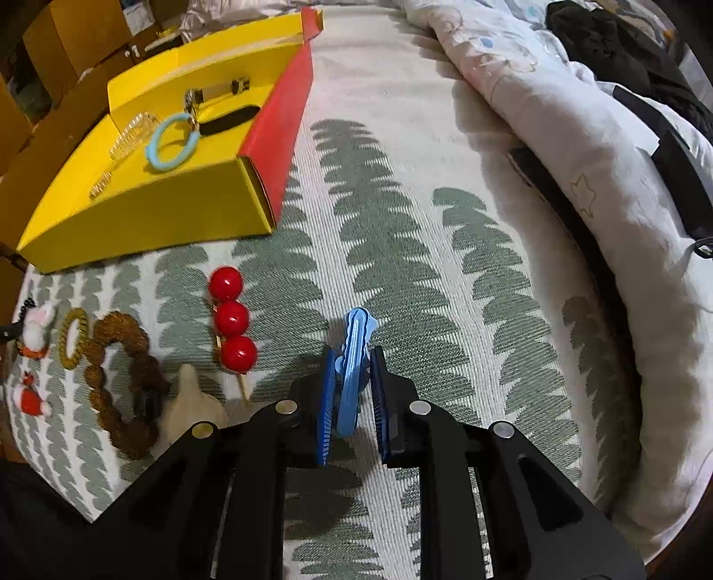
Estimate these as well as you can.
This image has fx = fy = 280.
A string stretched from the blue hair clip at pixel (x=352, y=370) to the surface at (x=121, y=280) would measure nineteen centimetres.
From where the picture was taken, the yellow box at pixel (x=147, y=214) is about thirteen centimetres away.
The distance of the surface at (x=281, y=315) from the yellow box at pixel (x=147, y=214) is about ten centimetres.
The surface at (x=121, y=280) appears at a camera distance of sixteen centimetres.
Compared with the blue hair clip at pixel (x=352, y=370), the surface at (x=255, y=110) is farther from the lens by ten centimetres.
